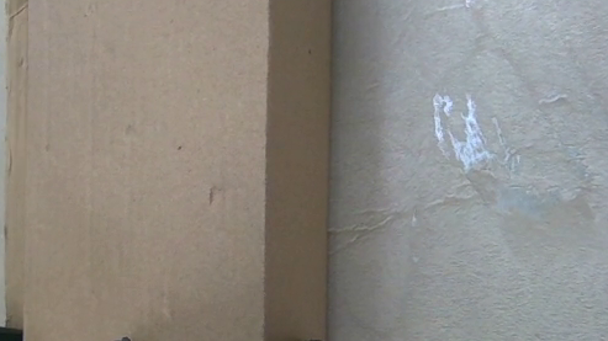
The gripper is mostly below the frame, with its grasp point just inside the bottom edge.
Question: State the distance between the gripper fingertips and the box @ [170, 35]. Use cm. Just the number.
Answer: 8.4

